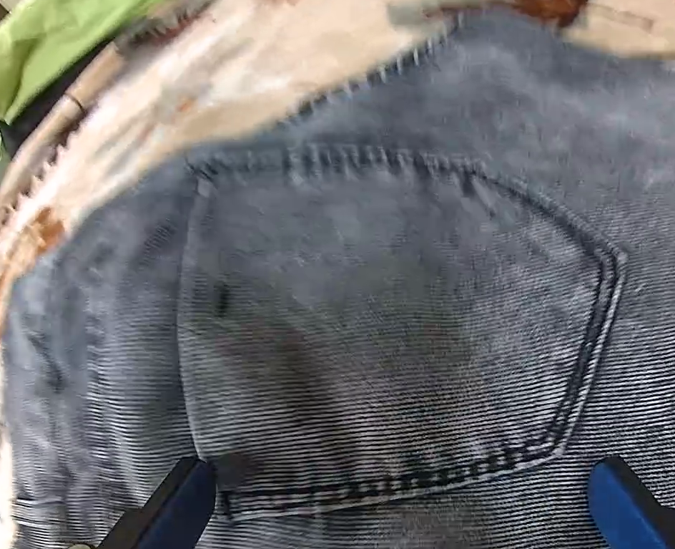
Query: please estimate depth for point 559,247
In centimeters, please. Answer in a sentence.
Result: Point 559,247 lies at roughly 10.3 centimeters from the camera.
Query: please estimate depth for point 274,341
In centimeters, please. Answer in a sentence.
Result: Point 274,341 lies at roughly 11.5 centimeters from the camera.
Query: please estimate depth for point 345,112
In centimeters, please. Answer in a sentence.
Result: Point 345,112 lies at roughly 15.5 centimeters from the camera.
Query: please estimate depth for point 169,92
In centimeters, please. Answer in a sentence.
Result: Point 169,92 lies at roughly 30.2 centimeters from the camera.
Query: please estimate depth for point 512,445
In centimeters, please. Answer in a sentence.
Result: Point 512,445 lies at roughly 9.3 centimeters from the camera.
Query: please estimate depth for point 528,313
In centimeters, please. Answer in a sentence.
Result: Point 528,313 lies at roughly 10.2 centimeters from the camera.
